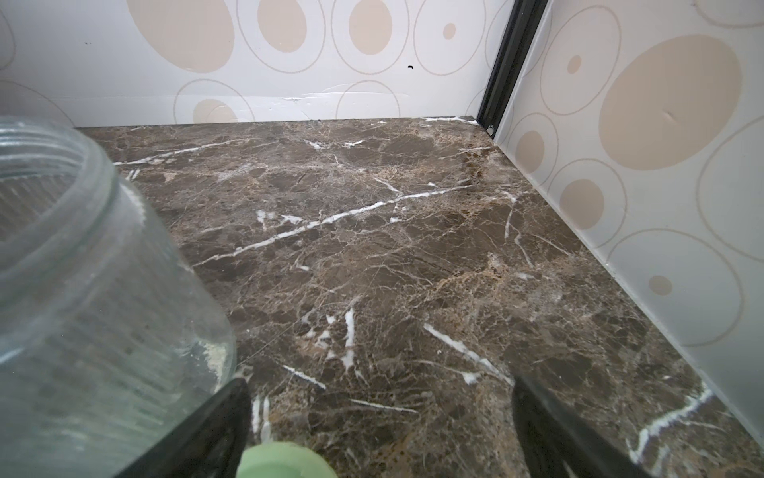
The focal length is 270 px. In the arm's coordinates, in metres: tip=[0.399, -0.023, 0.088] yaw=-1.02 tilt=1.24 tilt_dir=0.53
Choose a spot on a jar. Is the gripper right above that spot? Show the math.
Jar: pixel (117, 345)
Where the gripper would land: (373, 437)
Gap right in the picture ≈ -0.076 m
Gap up in the picture ≈ 0.001 m
Picture right, in the arm's axes = (cos(yaw), sin(yaw)) = (cos(-1.02), sin(-1.02)) = (0.523, -0.852)
Picture up, in the arm's axes = (-sin(yaw), cos(yaw)) = (0.852, 0.523)
Move = gap right × picture right + gap up × picture up = -0.076 × (0.523, -0.852) + 0.001 × (0.852, 0.523) = (-0.039, 0.065) m
Goal = tip + move = (0.399, -0.023) + (-0.039, 0.065) = (0.360, 0.042) m
Distance to move = √((-0.039)² + 0.065²) = 0.076 m
Lined up (within 0.02 m)? 0.076 ≥ 0.02, so no
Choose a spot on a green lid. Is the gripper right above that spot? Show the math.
Green lid: pixel (279, 459)
Where the gripper would land: (373, 437)
Gap right in the picture ≈ -0.046 m
Gap up in the picture ≈ -0.012 m
Picture right, in the arm's axes = (cos(yaw), sin(yaw)) = (cos(-1.02), sin(-1.02)) = (0.523, -0.852)
Picture up, in the arm's axes = (-sin(yaw), cos(yaw)) = (0.852, 0.523)
Move = gap right × picture right + gap up × picture up = -0.046 × (0.523, -0.852) + (-0.012) × (0.852, 0.523) = (-0.034, 0.033) m
Goal = tip + move = (0.399, -0.023) + (-0.034, 0.033) = (0.365, 0.010) m
Distance to move = √((-0.034)² + 0.033²) = 0.047 m
Lined up (within 0.02 m)? 0.047 ≥ 0.02, so no
